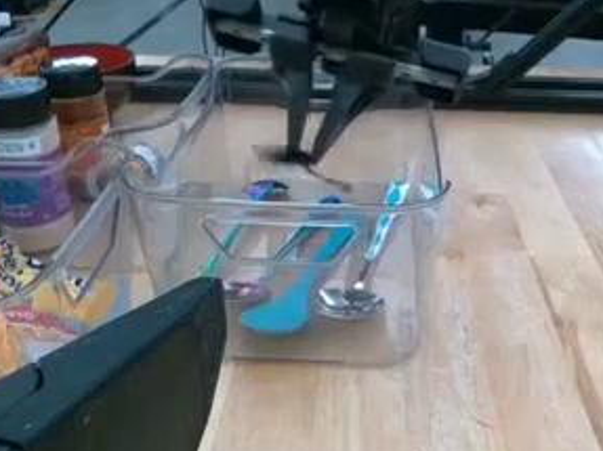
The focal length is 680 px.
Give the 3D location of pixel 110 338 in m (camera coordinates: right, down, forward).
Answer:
(-0.023, 0.013, 0.086)

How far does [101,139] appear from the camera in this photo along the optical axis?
0.516 meters

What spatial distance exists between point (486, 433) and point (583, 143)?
1.314ft

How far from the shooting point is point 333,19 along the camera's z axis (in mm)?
428

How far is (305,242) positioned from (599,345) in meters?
0.188

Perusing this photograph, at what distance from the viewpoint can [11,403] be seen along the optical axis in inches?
2.79

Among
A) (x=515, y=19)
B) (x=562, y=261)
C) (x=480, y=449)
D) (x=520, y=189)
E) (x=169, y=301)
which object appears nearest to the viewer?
(x=169, y=301)

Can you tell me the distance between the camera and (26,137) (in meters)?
0.453

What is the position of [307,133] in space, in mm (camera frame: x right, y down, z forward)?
(5, -66, 483)

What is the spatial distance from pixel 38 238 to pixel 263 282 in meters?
0.195

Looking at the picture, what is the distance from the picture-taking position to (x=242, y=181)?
1.933 ft

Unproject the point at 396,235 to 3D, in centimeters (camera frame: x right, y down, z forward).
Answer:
(4.8, 0.5, 34.3)

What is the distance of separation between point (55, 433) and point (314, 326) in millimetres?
315

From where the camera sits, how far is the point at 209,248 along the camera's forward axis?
14.25 inches

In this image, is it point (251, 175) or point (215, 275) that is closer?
point (215, 275)

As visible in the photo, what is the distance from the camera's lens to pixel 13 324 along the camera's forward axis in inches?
13.22

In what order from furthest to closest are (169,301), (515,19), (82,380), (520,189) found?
(515,19), (520,189), (169,301), (82,380)

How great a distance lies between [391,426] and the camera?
34.5 centimetres

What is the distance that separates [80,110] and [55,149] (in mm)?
56

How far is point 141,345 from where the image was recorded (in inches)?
3.29

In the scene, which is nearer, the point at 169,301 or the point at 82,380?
the point at 82,380

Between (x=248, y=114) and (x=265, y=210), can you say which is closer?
(x=265, y=210)

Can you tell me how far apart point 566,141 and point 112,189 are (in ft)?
1.527
